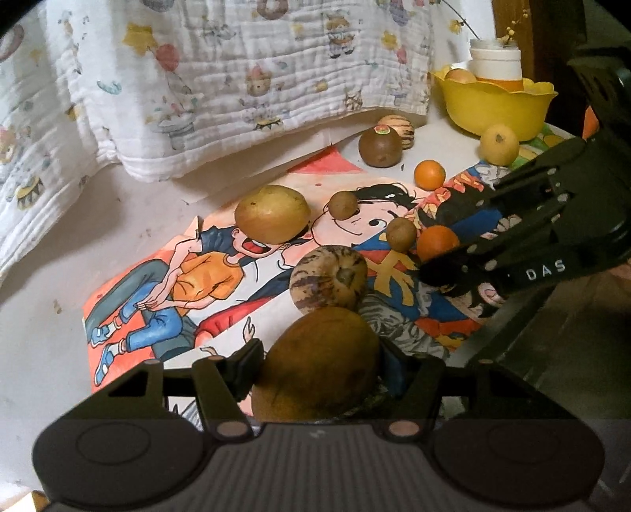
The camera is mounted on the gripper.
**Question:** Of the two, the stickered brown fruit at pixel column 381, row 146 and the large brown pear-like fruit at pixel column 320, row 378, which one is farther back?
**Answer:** the stickered brown fruit

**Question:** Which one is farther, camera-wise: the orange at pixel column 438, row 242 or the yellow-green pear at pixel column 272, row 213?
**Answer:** the yellow-green pear

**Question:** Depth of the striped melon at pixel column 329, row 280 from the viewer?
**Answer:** about 17.5 centimetres

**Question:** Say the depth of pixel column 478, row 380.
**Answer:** about 8.0 centimetres

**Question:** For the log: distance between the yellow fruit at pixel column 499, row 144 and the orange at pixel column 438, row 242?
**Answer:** about 20.7 centimetres

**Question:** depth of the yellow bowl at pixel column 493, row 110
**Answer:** about 30.7 centimetres

